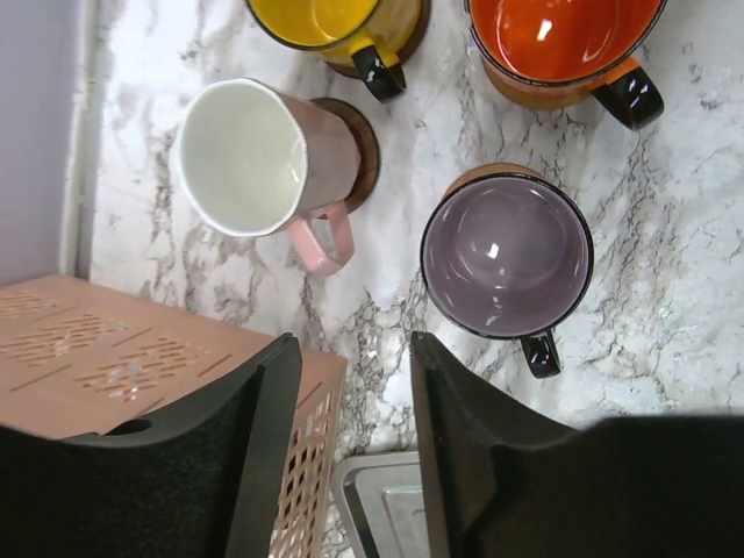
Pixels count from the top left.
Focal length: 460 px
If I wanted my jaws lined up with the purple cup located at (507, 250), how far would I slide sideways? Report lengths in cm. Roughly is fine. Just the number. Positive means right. +10
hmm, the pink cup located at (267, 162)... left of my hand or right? left
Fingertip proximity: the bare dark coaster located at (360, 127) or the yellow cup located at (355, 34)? yellow cup
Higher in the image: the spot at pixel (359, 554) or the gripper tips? the gripper tips
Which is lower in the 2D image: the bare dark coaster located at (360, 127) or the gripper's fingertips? the gripper's fingertips
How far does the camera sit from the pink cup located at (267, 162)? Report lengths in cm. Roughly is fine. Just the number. 29
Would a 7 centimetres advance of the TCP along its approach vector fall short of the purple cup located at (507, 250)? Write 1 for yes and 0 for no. 1
